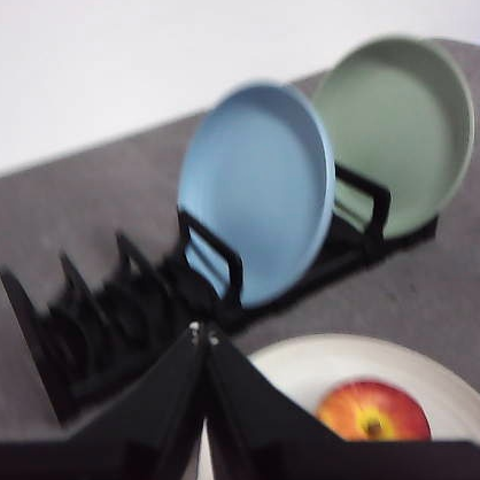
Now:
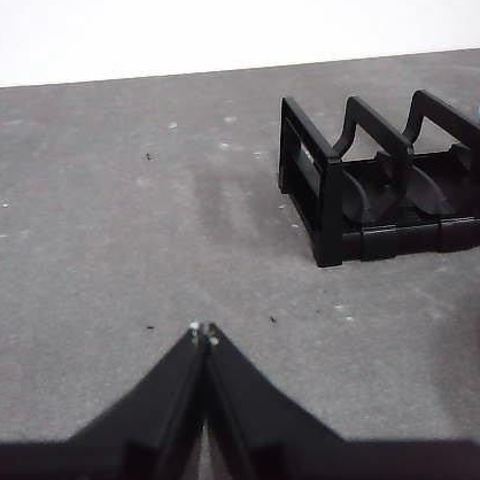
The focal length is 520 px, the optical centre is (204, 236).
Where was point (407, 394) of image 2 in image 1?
out of view
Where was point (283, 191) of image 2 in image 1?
[26, 342]
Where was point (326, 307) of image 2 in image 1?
hidden
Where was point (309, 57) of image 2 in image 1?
[49, 155]
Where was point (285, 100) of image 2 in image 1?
[0, 270]
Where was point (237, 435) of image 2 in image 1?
on the gripper
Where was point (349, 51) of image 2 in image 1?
[85, 142]
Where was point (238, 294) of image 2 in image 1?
out of view
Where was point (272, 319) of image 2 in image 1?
out of view
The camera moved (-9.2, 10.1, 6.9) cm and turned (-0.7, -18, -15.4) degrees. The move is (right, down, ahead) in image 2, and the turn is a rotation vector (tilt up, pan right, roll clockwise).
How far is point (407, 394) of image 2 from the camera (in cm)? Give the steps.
Same point in image 1: out of view, so can't triangulate
Depth: about 25.7 cm
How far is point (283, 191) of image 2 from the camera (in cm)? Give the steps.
Same point in image 1: (26, 342)
Lens distortion: small
With the camera's turn undone = (26, 342) rotated by (0.7, 18, 15.4) degrees = (175, 302)
Parallax in y = 302 - 191 = 111 px
Pixels from centre = 302 - 236 = 66 px
Depth = (focal length * move down - pixels from centre * move ahead) / parallax = (520 * 10.1 - 66 * 6.9) / 111 = (5252 - 455.4) / 111 = 4796.6 / 111 = 43.2 cm
